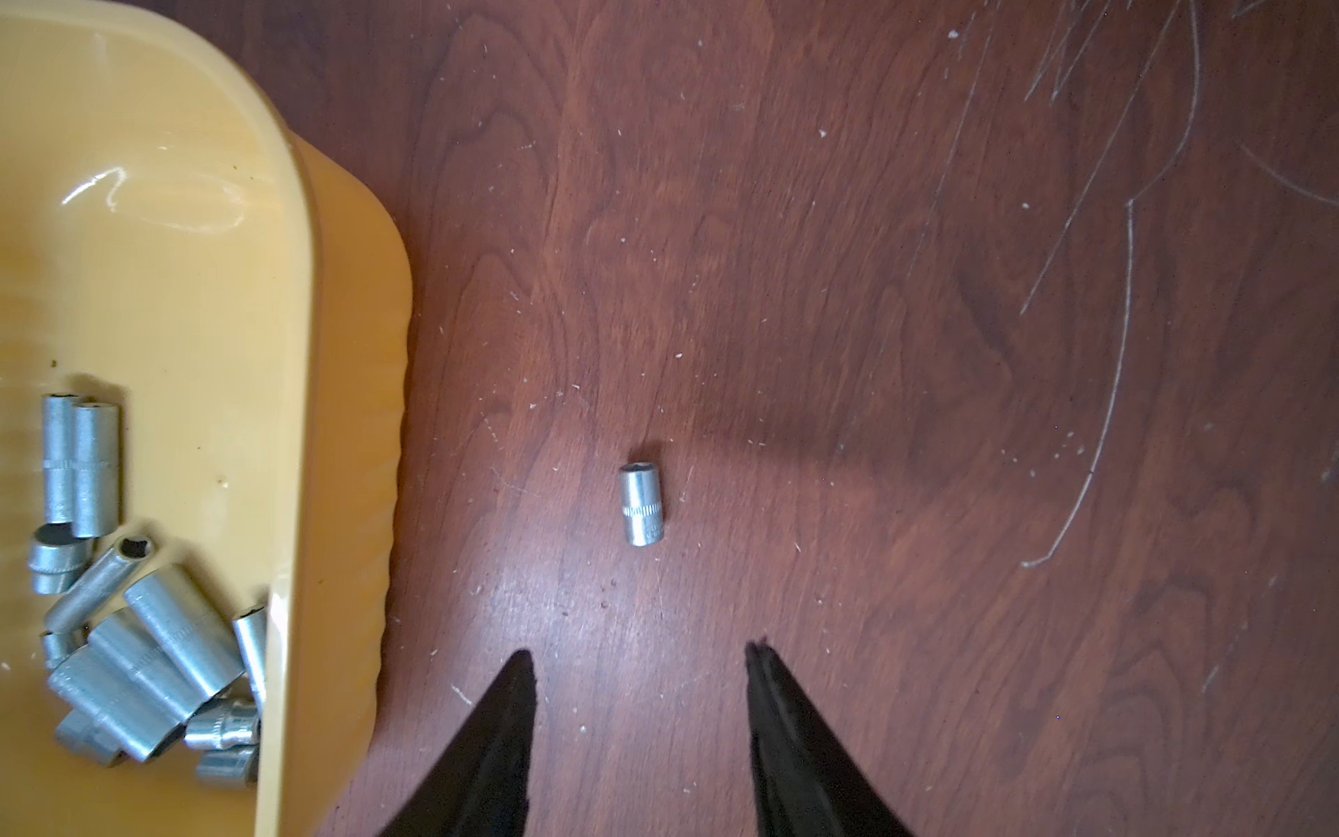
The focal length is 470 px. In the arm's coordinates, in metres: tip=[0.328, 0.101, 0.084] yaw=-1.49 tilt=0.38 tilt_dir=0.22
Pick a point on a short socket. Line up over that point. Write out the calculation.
Short socket: at (639, 478)
Where the gripper would land: (664, 546)
Gap right in the image: about -0.009 m
Gap up in the image: about 0.026 m
Image right, in the arm's axes = (cos(yaw), sin(yaw)) = (cos(-1.49), sin(-1.49)) = (0.081, -0.997)
Image up, in the arm's axes = (-sin(yaw), cos(yaw)) = (0.997, 0.081)
Move = gap right * image right + gap up * image up = -0.009 * (0.081, -0.997) + 0.026 * (0.997, 0.081) = (0.025, 0.011) m
Goal = tip + move = (0.328, 0.101) + (0.025, 0.011) = (0.353, 0.112) m
Distance to move = sqrt(0.025^2 + 0.011^2) = 0.027 m
Lined up before the move (within 0.02 m)? 0.027 >= 0.02, so no
